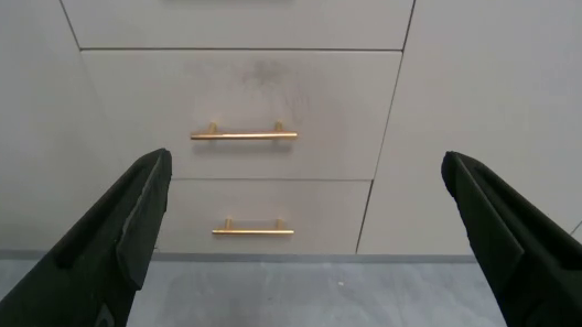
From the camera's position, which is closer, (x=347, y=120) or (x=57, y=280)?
(x=57, y=280)

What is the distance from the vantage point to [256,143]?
0.537 meters

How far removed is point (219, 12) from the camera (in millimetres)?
403

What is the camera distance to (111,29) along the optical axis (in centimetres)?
41.3

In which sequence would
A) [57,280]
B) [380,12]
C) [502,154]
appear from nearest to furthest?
[57,280], [380,12], [502,154]

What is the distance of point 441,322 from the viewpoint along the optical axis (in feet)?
2.461

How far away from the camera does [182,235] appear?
2.405 feet

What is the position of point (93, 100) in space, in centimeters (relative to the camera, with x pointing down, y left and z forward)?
(-8.5, 26.7, 48.0)

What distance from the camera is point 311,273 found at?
2.623 feet

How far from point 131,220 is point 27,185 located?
650mm

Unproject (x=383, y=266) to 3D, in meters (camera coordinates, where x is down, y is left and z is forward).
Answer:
(0.236, -0.208, 0.818)

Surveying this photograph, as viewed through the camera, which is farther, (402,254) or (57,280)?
(402,254)

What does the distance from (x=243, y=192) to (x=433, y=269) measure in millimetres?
493

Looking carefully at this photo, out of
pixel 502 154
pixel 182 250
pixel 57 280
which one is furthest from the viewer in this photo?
pixel 182 250

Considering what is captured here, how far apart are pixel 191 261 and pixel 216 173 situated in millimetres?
314

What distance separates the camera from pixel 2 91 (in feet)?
1.542

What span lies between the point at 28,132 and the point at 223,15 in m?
0.353

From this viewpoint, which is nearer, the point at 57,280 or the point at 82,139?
the point at 57,280

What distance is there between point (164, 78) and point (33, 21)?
0.502ft

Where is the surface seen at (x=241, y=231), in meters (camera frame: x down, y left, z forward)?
(0.133, 0.096, 0.699)

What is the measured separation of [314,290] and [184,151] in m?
0.430

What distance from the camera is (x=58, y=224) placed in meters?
0.676

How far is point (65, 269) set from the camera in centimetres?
8.1
